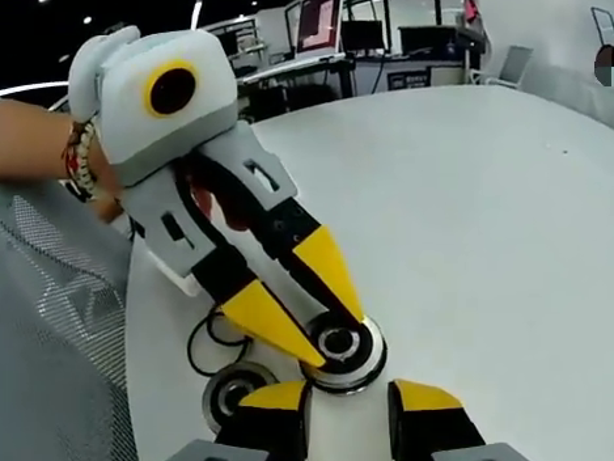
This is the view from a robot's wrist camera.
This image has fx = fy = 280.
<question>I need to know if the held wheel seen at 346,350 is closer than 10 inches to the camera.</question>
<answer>yes</answer>
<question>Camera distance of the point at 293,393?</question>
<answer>3.4 inches</answer>
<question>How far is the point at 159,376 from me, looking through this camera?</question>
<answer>5.6 inches</answer>
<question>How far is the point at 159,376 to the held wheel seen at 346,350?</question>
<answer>4.9 inches</answer>
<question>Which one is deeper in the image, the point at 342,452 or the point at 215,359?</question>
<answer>the point at 215,359</answer>
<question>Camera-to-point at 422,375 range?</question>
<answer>4.6 inches</answer>
